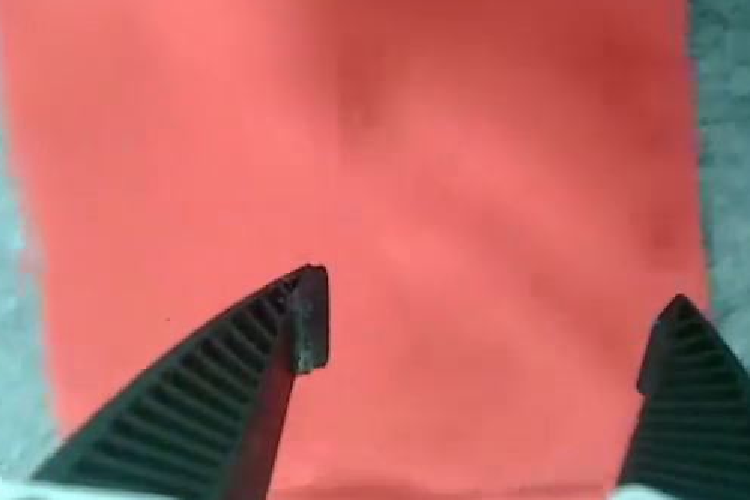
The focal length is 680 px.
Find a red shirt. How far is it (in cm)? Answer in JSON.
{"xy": [362, 87], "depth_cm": 15.6}
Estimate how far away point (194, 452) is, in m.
0.085
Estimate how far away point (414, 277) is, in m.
0.165
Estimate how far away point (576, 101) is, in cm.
14.9
